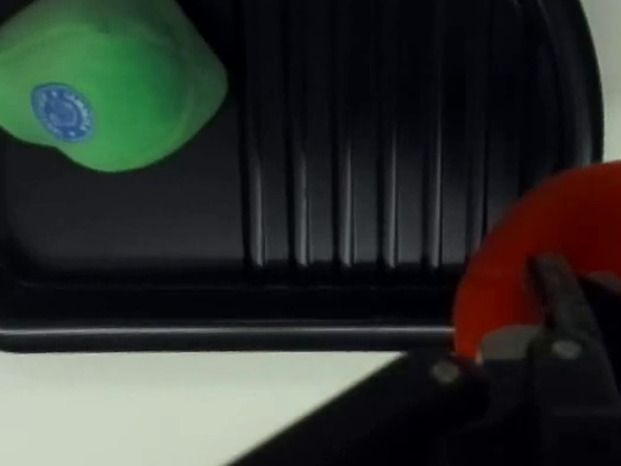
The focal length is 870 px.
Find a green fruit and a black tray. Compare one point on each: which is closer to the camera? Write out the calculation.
Green fruit: pixel (98, 65), depth ≈ 26.4 cm
Black tray: pixel (359, 127), depth ≈ 33.1 cm
Comparison: 26.4 < 33.1
Closer: green fruit
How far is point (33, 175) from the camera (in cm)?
33.6
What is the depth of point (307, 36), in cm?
32.1
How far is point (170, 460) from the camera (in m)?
0.37
